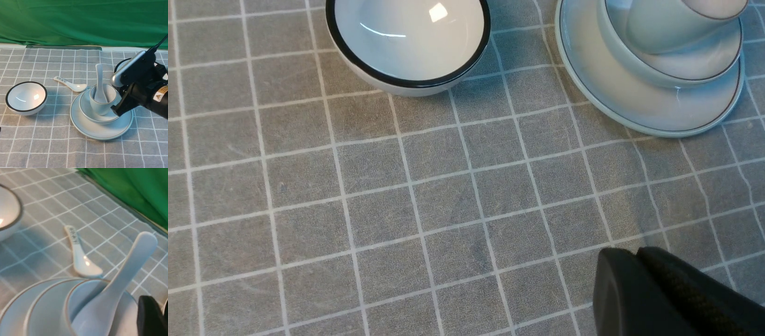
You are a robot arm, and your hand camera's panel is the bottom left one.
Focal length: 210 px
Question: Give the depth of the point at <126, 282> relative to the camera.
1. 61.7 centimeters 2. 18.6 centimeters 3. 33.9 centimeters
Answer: 2

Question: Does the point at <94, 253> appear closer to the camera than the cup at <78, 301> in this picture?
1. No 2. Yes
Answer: 1

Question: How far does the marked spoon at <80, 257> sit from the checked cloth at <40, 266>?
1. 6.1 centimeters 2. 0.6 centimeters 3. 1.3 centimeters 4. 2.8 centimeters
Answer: 1

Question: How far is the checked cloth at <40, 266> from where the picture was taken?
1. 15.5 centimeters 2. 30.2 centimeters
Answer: 2

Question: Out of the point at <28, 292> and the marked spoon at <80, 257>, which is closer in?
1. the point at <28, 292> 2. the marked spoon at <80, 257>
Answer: 1

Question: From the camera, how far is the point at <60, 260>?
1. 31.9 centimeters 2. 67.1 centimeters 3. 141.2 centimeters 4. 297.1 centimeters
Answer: 1

